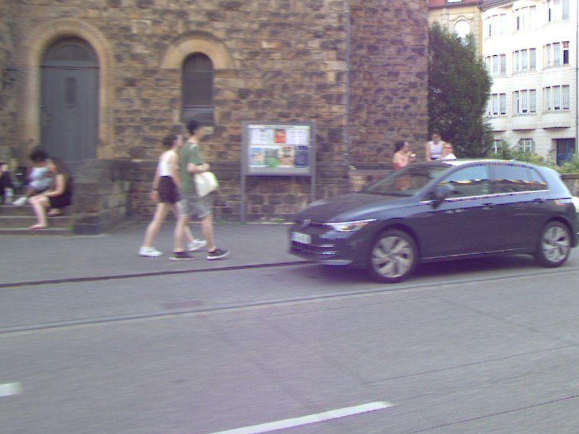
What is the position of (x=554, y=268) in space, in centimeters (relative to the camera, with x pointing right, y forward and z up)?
(349, 839, -66)

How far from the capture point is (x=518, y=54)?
180ft

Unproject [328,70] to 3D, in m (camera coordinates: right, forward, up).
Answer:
(0.81, 13.49, 2.94)

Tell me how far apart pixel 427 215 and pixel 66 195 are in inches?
263

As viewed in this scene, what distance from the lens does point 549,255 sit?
879cm

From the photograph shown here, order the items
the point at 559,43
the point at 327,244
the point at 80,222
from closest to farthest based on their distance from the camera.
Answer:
the point at 327,244, the point at 80,222, the point at 559,43

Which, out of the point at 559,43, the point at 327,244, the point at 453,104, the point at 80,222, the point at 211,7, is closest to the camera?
the point at 327,244

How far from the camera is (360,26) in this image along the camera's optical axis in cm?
1653

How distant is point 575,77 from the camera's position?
163 feet

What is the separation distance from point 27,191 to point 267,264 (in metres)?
5.67

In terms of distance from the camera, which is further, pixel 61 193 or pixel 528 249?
pixel 61 193

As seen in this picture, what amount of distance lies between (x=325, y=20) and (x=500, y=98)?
4847 centimetres

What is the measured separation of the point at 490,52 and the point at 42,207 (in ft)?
175

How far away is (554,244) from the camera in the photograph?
8.93m

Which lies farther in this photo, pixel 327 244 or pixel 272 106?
pixel 272 106

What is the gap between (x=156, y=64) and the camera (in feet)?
44.3

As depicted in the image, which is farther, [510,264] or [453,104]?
[453,104]

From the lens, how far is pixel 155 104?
13.6 meters

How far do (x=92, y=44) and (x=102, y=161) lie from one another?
2948 millimetres

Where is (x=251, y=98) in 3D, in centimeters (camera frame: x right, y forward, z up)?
(-77, 1357, 235)

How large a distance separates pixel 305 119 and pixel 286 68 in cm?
118

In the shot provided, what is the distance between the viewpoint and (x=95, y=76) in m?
13.6

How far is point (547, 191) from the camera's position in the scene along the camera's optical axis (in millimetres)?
8761
